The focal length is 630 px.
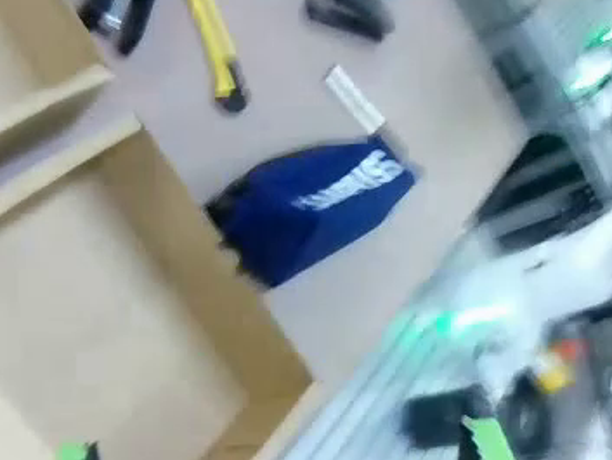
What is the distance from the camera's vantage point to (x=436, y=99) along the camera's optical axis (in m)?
0.860

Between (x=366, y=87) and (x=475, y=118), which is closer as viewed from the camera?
(x=366, y=87)

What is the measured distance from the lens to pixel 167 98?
0.537 metres

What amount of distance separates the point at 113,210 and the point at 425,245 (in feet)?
1.308

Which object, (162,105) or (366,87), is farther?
(366,87)

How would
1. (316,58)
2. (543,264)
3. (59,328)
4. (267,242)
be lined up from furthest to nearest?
(543,264), (316,58), (267,242), (59,328)

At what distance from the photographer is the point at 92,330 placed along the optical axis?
1.400 ft

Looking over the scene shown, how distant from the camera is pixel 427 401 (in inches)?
33.16

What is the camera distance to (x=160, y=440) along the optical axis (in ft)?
1.433

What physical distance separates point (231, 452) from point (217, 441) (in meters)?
0.044

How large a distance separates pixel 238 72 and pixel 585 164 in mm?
1573

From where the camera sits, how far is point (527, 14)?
1.696 m

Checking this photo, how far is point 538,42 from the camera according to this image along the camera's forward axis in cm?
179.5

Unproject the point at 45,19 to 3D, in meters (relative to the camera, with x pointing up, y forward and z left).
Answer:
(0.155, 0.412, 0.185)

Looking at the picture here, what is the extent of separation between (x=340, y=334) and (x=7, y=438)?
1.194ft

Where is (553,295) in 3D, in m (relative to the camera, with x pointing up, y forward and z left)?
(-0.091, 0.864, -0.361)

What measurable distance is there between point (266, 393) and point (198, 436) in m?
0.064

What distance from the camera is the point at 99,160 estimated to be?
17.95 inches

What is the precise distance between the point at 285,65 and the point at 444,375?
543 millimetres

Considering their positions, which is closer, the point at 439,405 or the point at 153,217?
the point at 153,217

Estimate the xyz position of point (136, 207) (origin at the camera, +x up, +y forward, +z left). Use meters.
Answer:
(0.018, 0.459, 0.127)

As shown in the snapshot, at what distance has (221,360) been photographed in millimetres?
496

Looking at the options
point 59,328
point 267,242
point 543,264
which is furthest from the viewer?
point 543,264
